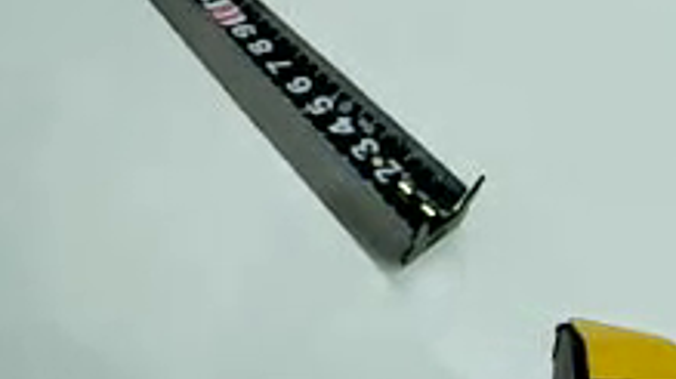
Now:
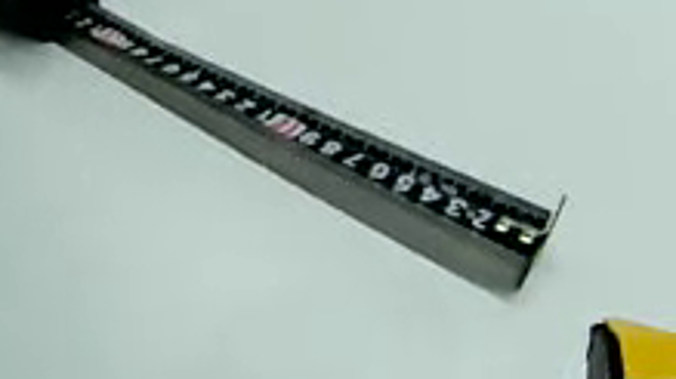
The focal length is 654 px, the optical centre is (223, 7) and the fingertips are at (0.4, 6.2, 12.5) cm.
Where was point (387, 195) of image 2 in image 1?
[296, 115]
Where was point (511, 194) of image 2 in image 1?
[430, 153]
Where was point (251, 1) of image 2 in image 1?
out of view
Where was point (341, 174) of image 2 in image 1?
[261, 79]
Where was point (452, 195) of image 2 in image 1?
[366, 134]
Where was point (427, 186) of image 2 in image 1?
[343, 116]
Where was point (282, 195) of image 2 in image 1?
[204, 90]
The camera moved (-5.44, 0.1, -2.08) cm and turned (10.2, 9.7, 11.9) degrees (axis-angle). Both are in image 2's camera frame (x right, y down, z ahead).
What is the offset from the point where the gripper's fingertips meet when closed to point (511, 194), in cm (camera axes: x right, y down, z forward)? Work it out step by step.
Match in image 1: (430, 153)
Lens distortion: too large to triangulate
Estimated depth ~ 19.2 cm
Right of the camera ~ 9.3 cm
Down from the camera ~ 6.1 cm
From the fingertips = (right, down, depth) - fingertips = (9.3, 6.1, 19.2) - (0.4, 6.2, 12.5) = (8.9, -0.1, 6.7) cm
Is that point where the fingertips would close? no
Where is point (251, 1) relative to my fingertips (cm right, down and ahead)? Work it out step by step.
Match in image 1: out of view, so can't triangulate
Estimated depth ~ 32.3 cm
Right of the camera = (x - centre x) * depth / focal length = (251 - 223) * 32.3 / 654 = 1.4 cm
Down from the camera = (y - centre y) * depth / focal length = (1 - 7) * 32.3 / 654 = -0.3 cm
From the fingertips = (right, down, depth) - fingertips = (1.4, -0.3, 32.3) - (0.4, 6.2, 12.5) = (1.0, -6.5, 19.8) cm
Is that point where the fingertips would close? no
